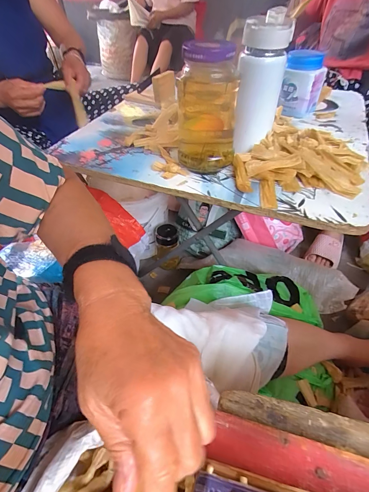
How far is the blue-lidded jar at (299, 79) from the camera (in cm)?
62.5
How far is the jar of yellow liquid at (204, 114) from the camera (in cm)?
43.2
